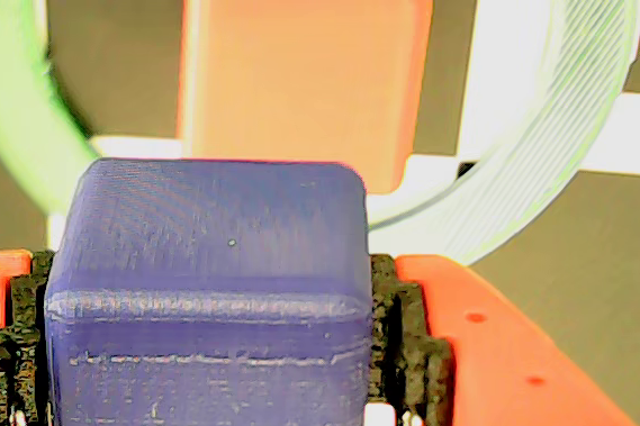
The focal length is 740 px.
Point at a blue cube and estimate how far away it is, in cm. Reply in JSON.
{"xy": [207, 360], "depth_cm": 10.0}
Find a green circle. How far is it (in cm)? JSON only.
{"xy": [589, 123], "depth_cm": 22.1}
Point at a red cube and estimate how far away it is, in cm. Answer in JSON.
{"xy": [296, 85], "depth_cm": 21.1}
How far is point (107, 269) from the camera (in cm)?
10.0
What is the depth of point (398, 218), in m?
0.235
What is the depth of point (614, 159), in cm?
22.8
